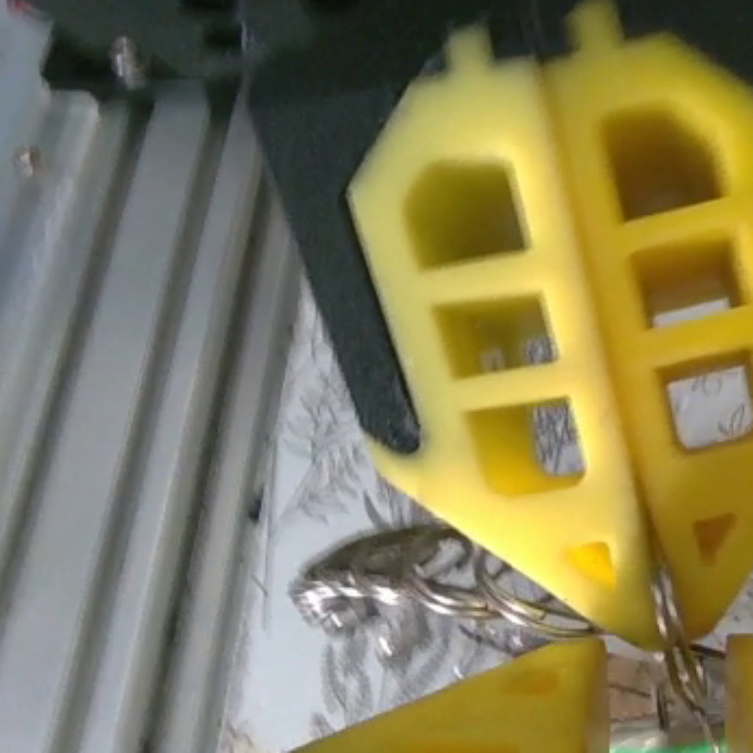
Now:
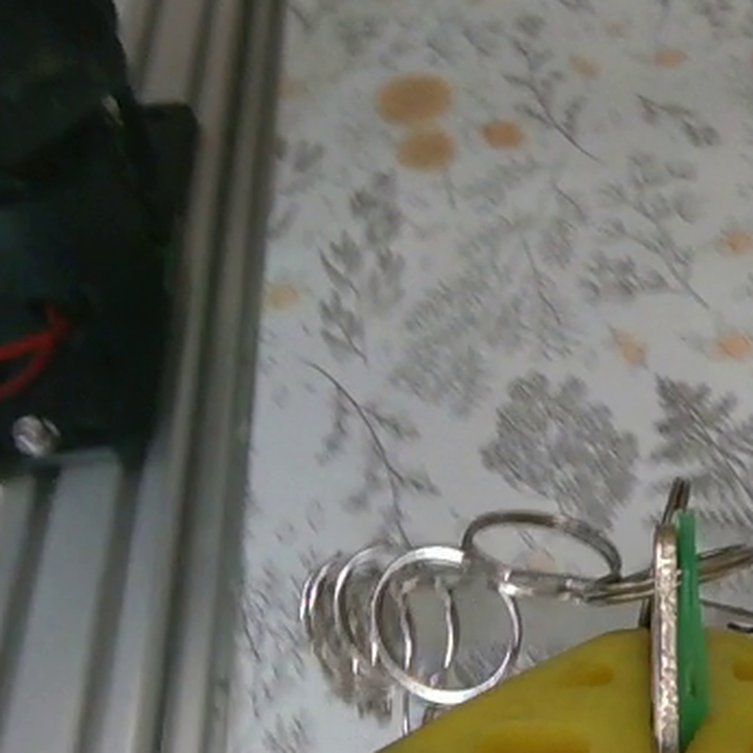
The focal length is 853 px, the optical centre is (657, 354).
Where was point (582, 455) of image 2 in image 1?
hidden
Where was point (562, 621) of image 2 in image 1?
hidden
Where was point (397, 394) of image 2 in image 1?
hidden
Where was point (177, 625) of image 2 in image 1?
[249, 264]
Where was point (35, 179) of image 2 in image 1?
moved
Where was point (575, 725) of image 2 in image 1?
on the gripper
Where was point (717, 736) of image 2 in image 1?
on the gripper
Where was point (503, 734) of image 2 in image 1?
on the gripper
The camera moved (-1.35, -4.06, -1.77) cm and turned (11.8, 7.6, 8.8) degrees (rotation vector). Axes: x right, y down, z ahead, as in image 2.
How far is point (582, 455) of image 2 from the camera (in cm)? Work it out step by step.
Match in image 1: hidden, so can't triangulate
Depth by eye ≈ 32.5 cm
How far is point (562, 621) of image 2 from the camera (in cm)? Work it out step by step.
Match in image 1: hidden, so can't triangulate
Depth by eye ≈ 28.8 cm
